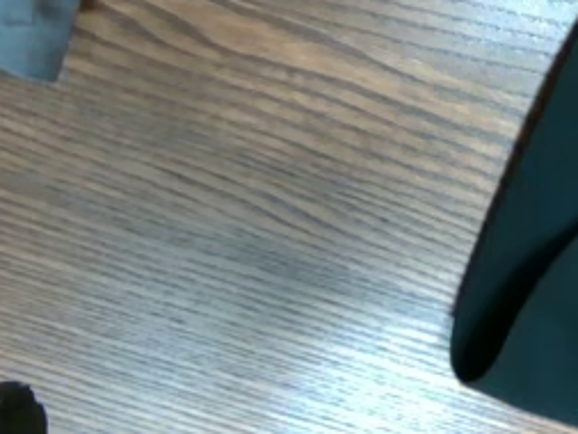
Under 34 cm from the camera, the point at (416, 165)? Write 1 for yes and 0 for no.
1
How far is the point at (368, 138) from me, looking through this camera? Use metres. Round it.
About 0.23 m.
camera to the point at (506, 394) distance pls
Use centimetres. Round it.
25 cm, roughly.
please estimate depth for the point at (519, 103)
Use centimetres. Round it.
Its depth is about 22 cm.
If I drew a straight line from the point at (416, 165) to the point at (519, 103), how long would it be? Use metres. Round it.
I'd say 0.04 m.
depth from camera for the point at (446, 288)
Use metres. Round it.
It's 0.24 m away.
